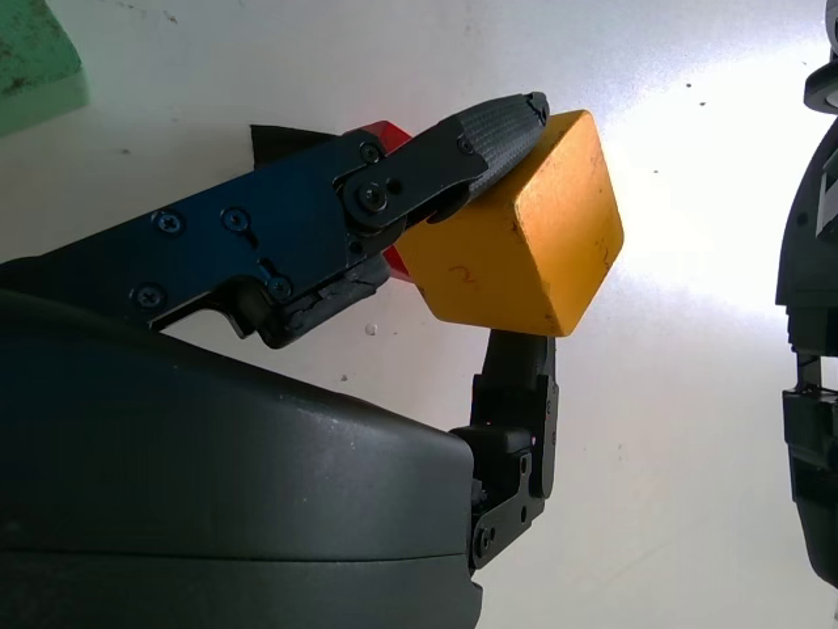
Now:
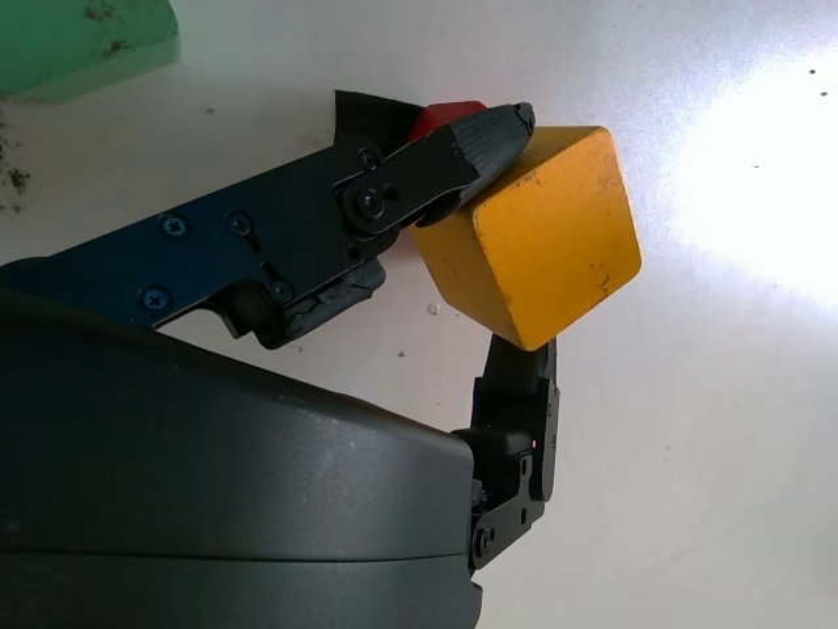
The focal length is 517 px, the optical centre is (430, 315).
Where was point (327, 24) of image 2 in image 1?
[237, 64]
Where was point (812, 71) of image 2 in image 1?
[688, 86]
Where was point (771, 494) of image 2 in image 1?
[723, 482]
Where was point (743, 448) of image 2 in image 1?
[689, 439]
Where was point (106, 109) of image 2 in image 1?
[14, 155]
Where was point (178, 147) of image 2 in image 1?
[94, 189]
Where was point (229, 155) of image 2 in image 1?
[148, 193]
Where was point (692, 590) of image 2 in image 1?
[665, 589]
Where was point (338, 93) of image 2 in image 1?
[253, 128]
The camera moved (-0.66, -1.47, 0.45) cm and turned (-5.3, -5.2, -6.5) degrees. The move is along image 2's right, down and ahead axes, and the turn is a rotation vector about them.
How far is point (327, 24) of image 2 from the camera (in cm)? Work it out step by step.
Same point in image 1: (237, 64)
Lens distortion: small
Corrected for the turn = (237, 64) rotated by (5.3, 5.2, 6.5) degrees = (313, -9)
Disparity in y = -9 − 24 = -33 px
Pixels from centre = -9 − 315 = -324 px
Depth = (focal length × move down − pixels from centre × move ahead) / disparity = (517 × (-1.47) − (-324) × 0.45) / (-33) = (-759.99 − (-145.8)) / (-33) = -614.19 / (-33) = 18.6 cm
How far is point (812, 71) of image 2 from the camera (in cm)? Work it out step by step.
Same point in image 1: (688, 86)
Lens distortion: small
Corrected for the turn = (688, 86) rotated by (5.3, 5.2, 6.5) degrees = (794, 49)
Disparity in y = 49 − 71 = -22 px
Pixels from centre = 49 − 315 = -266 px
Depth = (focal length × move down − pixels from centre × move ahead) / disparity = (517 × (-1.47) − (-266) × 0.45) / (-22) = (-759.99 − (-119.7)) / (-22) = -640.29 / (-22) = 29.1 cm
